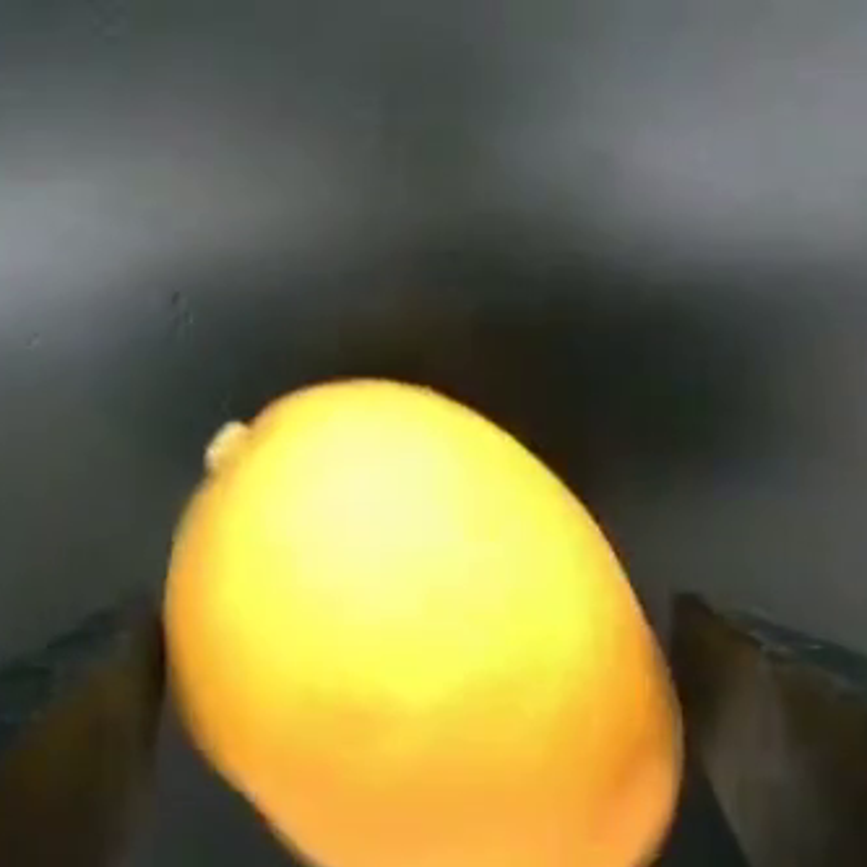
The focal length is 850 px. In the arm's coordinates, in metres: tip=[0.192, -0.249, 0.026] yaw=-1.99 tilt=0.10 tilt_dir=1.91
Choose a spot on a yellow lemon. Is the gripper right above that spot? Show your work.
Yellow lemon: at (423, 686)
Where the gripper would land: (423, 624)
Error right in the image ~ 0.000 m
Error up in the image ~ 0.007 m (as if seen from straight overhead; perspective puts the point's pixel below the landing spot)
Image right, in the arm's axes = (cos(yaw), sin(yaw)) = (cos(-1.99), sin(-1.99)) = (-0.407, -0.913)
Image up, in the arm's axes = (-sin(yaw), cos(yaw)) = (0.913, -0.407)
Move = error right * image right + error up * image up = 0.000 * (-0.407, -0.913) + 0.007 * (0.913, -0.407) = (0.006, -0.003) m
New position = tip + move = (0.192, -0.249) + (0.006, -0.003) = (0.198, -0.252) m
Distance to move = sqrt(0.006**2 + (-0.003)**2) = 0.007 m
Lined up (within 0.02 m)? 0.007 < 0.02, so yes
